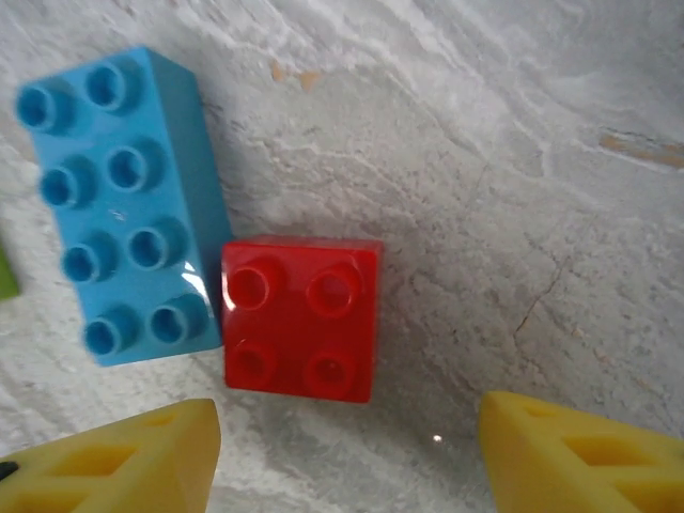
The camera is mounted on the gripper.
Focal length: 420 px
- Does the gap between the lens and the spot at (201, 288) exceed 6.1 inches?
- no
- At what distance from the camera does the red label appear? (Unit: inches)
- The camera can't see the red label from here.
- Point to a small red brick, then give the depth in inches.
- (302, 317), 3 inches
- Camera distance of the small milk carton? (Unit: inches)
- I'd need a view that shows the small milk carton, and this one doesn't.
